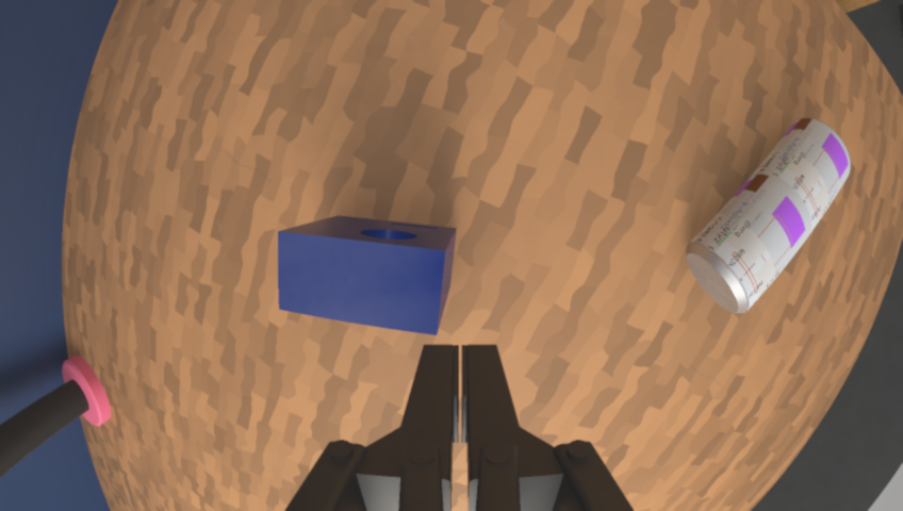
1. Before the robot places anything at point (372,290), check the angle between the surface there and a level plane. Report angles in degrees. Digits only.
0
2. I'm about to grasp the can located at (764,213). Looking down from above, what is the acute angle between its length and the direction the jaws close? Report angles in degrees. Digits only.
42
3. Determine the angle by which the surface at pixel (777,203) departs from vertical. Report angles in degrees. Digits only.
50
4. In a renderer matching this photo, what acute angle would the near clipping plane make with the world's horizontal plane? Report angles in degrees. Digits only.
12
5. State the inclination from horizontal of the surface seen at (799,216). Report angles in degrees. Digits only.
7
